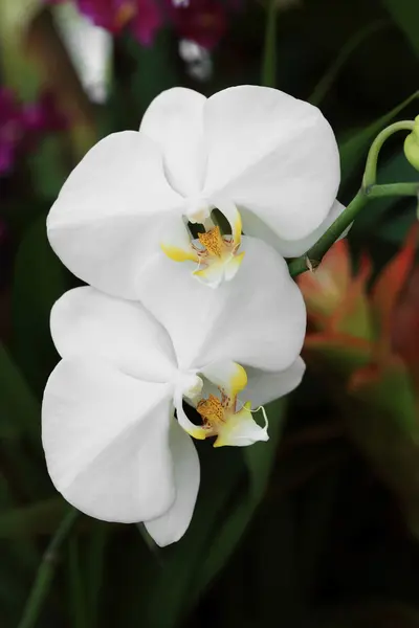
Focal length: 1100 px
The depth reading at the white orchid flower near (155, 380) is 14.5 inches.
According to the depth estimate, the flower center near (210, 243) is 14.2 inches from the camera.
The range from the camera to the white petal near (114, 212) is 14.5 inches.
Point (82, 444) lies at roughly 14.3 inches from the camera.
